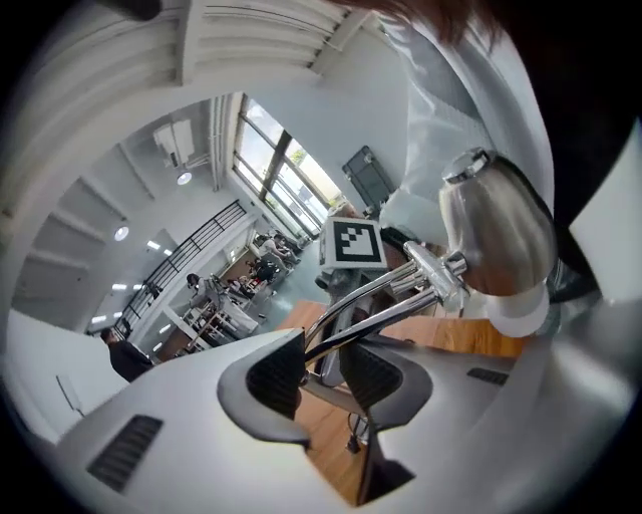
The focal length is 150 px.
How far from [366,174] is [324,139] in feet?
3.30

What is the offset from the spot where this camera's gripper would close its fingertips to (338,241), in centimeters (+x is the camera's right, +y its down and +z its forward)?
(1.1, -6.8, 4.9)

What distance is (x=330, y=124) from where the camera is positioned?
6.883 ft

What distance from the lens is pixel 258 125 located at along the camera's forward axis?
10.651 feet

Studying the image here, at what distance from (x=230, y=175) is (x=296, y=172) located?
135.64 inches

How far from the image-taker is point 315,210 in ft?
14.92

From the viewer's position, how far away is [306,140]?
2.55 m

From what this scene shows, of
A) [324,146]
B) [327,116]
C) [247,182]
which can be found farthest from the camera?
[247,182]

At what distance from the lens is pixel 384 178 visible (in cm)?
228.6

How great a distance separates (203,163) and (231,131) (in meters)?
1.74

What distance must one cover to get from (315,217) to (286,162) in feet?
6.10

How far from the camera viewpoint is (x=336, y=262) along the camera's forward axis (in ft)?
0.49

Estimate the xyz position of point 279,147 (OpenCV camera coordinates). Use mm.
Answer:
(-1070, -2794, 3377)

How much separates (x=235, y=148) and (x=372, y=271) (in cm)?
646.9

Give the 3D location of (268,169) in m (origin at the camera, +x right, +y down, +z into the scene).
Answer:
(-1.593, -2.611, 4.128)

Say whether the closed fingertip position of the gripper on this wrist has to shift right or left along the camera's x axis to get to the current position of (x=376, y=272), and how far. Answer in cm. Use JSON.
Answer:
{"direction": "right", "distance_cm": 5.2}

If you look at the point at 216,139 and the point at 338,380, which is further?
the point at 216,139

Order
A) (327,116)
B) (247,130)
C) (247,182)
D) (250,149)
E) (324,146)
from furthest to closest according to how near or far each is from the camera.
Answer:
(247,182), (250,149), (247,130), (324,146), (327,116)

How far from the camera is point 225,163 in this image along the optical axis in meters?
4.74

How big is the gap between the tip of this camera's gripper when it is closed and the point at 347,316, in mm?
56

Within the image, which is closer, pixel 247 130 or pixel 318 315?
pixel 318 315

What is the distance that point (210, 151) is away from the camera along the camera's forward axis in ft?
12.68

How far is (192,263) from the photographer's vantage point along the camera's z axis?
444.2 centimetres

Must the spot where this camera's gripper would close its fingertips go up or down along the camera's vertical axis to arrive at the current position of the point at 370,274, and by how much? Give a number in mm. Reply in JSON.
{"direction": "up", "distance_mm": 32}

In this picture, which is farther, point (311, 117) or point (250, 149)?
point (250, 149)

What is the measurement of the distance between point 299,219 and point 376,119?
13.205 ft

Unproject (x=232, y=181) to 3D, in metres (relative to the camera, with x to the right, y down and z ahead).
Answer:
(-3.627, -3.026, 5.358)
